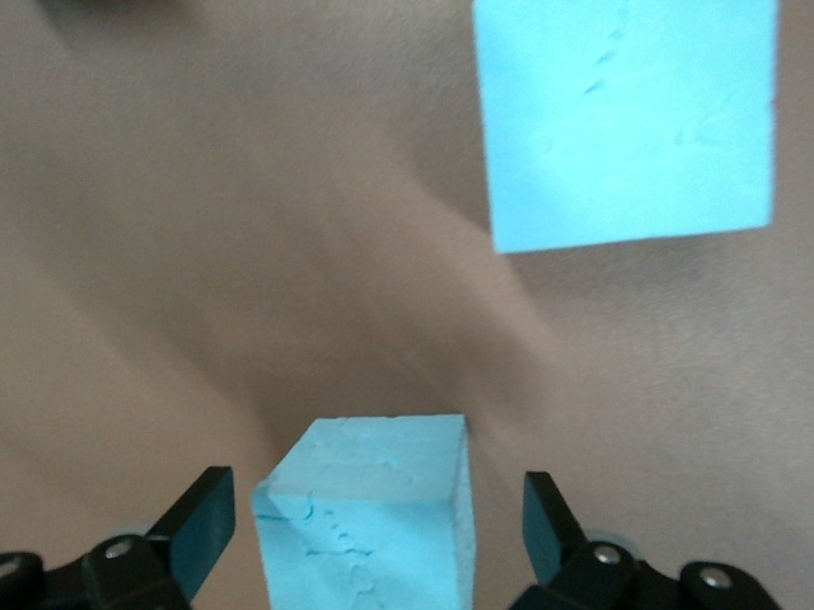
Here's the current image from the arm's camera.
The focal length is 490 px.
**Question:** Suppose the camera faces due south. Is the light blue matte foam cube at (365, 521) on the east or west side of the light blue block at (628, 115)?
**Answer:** east

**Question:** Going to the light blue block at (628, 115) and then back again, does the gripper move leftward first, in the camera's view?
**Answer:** no

